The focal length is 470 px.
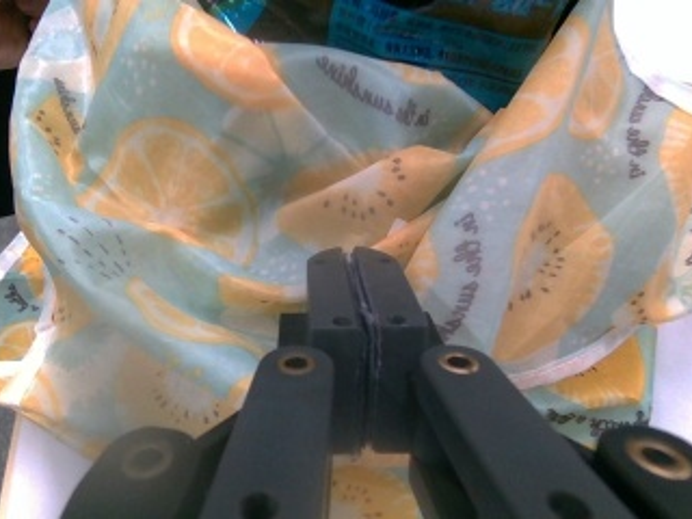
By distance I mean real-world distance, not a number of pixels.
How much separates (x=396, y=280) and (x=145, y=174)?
8.4 centimetres

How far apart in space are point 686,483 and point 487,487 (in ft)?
0.071

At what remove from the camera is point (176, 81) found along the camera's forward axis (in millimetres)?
117

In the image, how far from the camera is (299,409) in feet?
0.198

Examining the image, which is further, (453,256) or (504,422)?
(453,256)

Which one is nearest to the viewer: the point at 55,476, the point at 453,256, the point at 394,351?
the point at 394,351

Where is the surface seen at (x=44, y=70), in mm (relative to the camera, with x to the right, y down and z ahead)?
(-88, -55, 129)

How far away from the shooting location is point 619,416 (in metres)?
0.134

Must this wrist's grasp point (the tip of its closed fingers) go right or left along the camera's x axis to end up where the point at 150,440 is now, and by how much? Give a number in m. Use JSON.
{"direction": "left", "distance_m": 0.024}

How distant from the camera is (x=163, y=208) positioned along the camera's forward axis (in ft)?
0.438

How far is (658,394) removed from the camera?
16.7 cm

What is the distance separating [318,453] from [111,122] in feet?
0.378

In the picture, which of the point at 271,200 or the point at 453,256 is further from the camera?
the point at 271,200

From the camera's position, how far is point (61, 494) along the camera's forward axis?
152 mm

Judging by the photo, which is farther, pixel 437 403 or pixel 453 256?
pixel 453 256

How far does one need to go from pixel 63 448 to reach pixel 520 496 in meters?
0.172

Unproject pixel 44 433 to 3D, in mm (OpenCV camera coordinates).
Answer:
(-114, 66, 167)

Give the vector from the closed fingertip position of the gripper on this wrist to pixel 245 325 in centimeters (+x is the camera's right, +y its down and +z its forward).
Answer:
(-2.7, 1.2, 1.4)

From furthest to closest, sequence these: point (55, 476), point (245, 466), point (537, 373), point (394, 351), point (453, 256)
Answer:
point (55, 476) → point (537, 373) → point (453, 256) → point (394, 351) → point (245, 466)

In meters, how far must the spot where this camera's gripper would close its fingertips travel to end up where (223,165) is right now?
0.052

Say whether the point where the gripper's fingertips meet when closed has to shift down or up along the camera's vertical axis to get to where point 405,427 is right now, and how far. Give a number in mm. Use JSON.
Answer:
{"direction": "down", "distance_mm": 22}

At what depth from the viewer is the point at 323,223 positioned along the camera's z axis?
0.450ft

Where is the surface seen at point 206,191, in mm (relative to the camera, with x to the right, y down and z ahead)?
(-41, -20, 135)

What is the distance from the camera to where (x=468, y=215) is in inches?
4.01

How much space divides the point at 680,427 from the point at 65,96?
21.5 cm

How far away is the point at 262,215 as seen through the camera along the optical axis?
0.140 m

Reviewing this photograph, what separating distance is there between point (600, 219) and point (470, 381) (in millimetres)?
67
